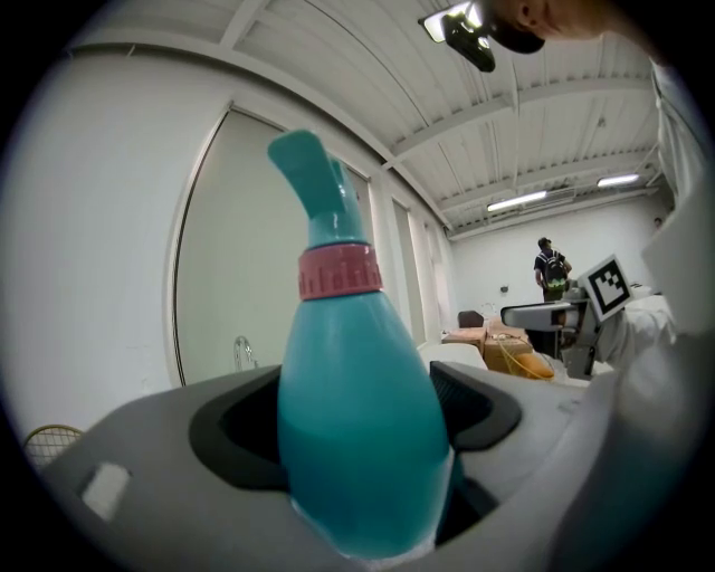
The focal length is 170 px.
In the actual world, the surface at (430, 143) is how far from the surface at (212, 314)? Measure in feet. Format: JSON
=> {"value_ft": 7.5}
Is the surface at (212, 314) further back in the scene than the surface at (374, 183)? Format: JSON
=> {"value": false}
depth from camera for the surface at (430, 143)
Measure in feet. Format: JSON
=> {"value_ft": 4.6}
Farther one, the surface at (402, 215) or the surface at (277, 251)? Format: JSON
=> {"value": "surface at (402, 215)"}
Estimate the distance from the camera to the surface at (426, 134). Measure in feet. Format: JSON
=> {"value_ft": 4.4}
